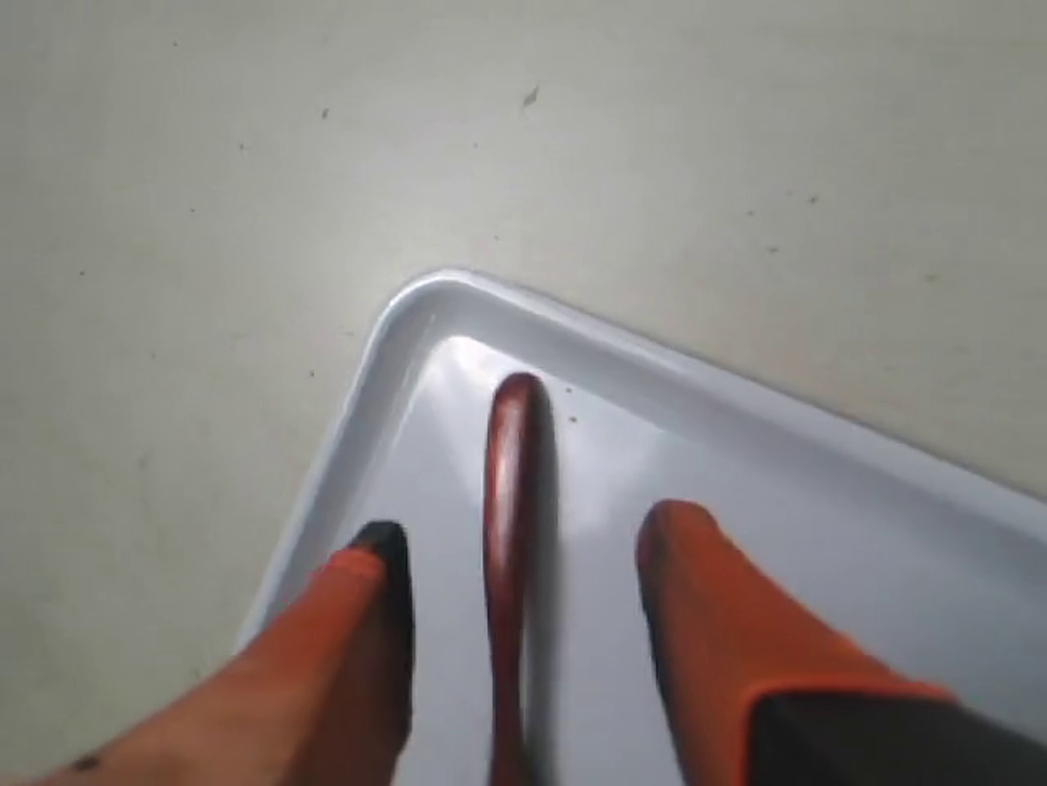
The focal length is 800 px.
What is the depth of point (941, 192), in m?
0.174
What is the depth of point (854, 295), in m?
0.182
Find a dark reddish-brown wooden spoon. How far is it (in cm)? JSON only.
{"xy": [511, 474], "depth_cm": 20.7}
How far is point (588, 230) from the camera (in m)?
0.217
